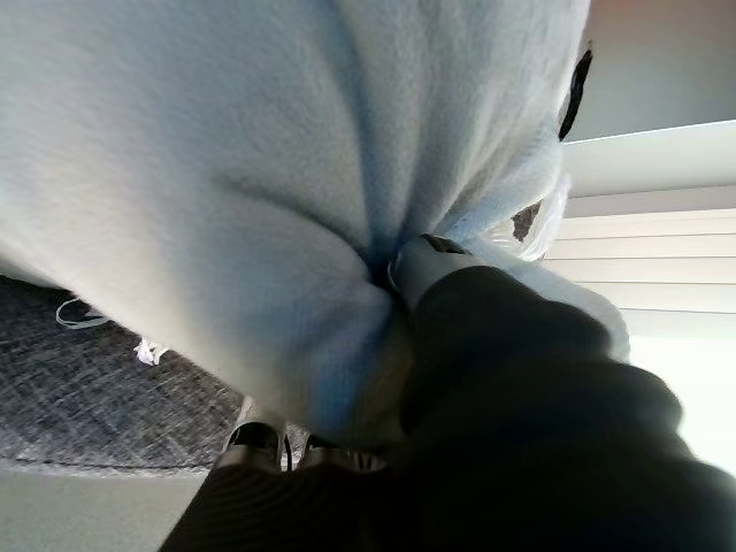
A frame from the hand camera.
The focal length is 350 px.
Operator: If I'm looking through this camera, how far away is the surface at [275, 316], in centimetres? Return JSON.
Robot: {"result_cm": 7.0}
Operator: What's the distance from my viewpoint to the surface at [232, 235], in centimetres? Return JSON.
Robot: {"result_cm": 6.6}
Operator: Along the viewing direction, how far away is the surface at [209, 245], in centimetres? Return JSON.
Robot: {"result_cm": 6.6}
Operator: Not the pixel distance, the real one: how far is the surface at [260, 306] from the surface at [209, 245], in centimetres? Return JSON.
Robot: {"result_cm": 1.5}
